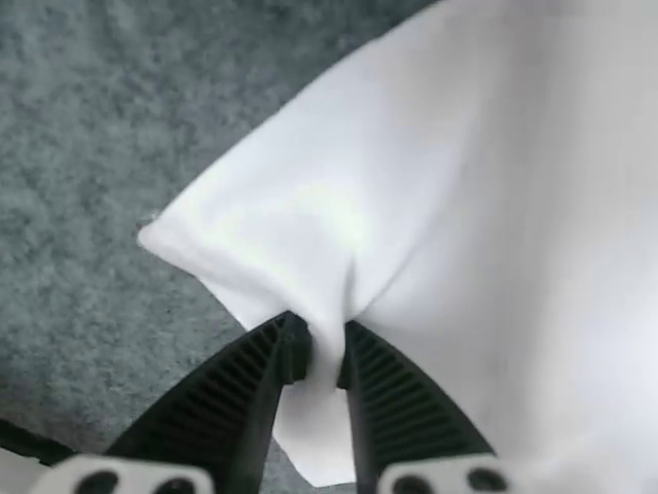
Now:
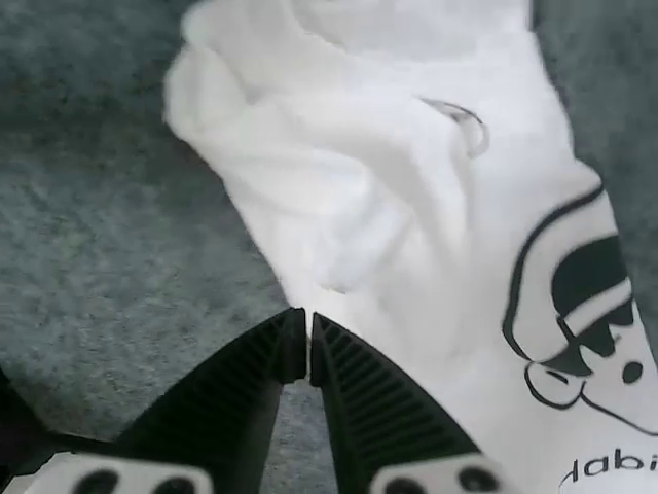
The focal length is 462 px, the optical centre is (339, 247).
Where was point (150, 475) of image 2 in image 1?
on the gripper
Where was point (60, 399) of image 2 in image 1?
[10, 371]
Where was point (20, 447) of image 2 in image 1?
out of view
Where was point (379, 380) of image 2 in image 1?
on the gripper
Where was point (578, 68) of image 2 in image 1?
out of view
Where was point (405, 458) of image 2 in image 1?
on the gripper
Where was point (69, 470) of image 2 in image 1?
on the gripper
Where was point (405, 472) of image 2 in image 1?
on the gripper
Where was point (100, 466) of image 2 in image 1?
on the gripper
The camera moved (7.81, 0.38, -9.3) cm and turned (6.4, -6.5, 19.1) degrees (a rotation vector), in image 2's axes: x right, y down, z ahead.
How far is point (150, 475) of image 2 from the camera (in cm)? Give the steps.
In image 1: it moves with the camera, so can't triangulate
Depth by eye ~ 7.1 cm
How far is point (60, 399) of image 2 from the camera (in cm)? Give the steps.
In image 1: (10, 371)
Lens distortion: small
Corrected for the turn = (10, 371) rotated by (-6.4, 6.5, -19.1) degrees = (133, 509)
Disparity in y = 509 - 399 = 110 px
Pixels from centre = 509 - 247 = 262 px
Depth = (focal length * move down - pixels from centre * move ahead) / disparity = (462 * 0.38 - 262 * (-9.3)) / 110 = (175.56 - (-2436.6)) / 110 = 2612.16 / 110 = 23.7 cm
